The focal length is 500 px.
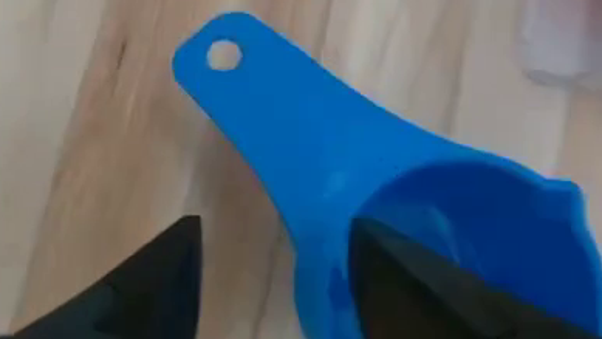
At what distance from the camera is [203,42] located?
0.455 ft

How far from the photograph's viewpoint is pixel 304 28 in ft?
0.60

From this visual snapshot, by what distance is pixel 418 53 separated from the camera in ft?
0.63

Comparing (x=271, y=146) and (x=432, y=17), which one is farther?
(x=432, y=17)

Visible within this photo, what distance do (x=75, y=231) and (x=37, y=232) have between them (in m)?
0.01

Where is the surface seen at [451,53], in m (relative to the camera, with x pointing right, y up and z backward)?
(0.055, 0.044, -0.196)

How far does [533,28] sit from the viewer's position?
0.21 m

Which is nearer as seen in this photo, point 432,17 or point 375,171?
point 375,171

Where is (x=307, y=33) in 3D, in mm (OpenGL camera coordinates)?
(2, 49, -183)

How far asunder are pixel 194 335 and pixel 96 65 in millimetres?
107

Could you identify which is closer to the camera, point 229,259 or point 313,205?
point 313,205

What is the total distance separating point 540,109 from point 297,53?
0.370 ft

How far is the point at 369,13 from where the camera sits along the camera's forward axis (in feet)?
0.62

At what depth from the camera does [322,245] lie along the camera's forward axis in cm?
12.4

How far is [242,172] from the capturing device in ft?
0.56

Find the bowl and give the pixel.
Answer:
(472,257)

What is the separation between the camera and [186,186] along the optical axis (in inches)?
6.55

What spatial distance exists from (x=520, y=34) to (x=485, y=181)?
8.5 centimetres
